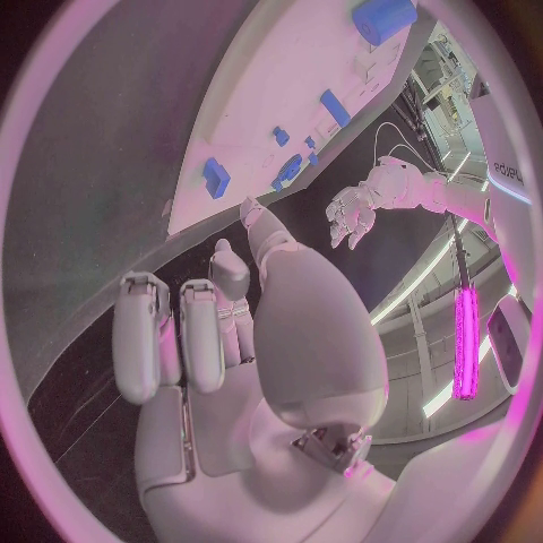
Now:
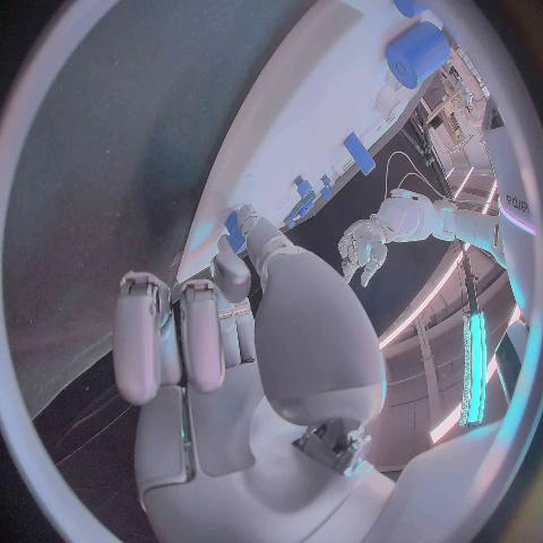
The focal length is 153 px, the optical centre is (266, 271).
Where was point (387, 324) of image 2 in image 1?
[379, 298]
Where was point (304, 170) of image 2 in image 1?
[283, 123]
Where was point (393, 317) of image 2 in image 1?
[384, 290]
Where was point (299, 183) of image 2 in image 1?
[277, 135]
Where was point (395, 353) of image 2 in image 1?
[388, 329]
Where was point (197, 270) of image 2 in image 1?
[187, 225]
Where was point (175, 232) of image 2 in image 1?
[166, 177]
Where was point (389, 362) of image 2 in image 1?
[383, 338]
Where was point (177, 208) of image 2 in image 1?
[168, 153]
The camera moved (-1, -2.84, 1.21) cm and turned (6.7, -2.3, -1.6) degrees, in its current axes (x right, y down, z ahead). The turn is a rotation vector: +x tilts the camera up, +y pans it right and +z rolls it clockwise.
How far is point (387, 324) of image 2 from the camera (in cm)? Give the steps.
In image 1: (379, 298)
Lens distortion: too large to triangulate
Depth ≈ 103.0 cm
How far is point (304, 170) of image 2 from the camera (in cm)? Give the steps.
In image 1: (283, 123)
Lens distortion: too large to triangulate
Depth ≈ 12.3 cm
